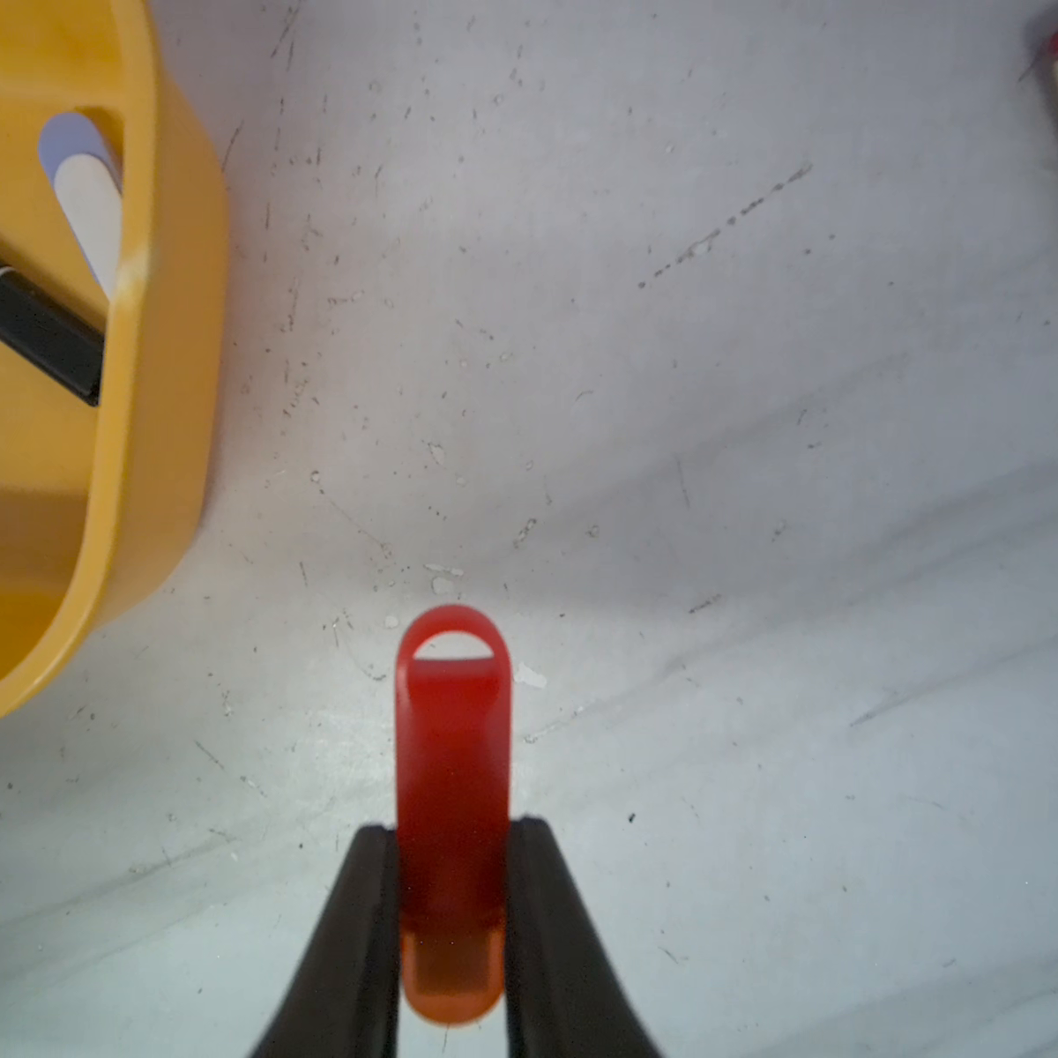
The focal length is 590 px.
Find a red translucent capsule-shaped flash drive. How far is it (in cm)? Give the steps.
Location: (448, 920)
Edges: (398, 814), (508, 815)
Apparent span = √((508 - 398)² + (815 - 814)²) = 110 px
Actual span ≈ 1.5 cm
Depth = focal length · actual span / apparent span = 590 · 1.5 / 110 = 8.0 cm
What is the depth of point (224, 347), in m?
0.174
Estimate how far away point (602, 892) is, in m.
0.180
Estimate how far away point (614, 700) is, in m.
0.176
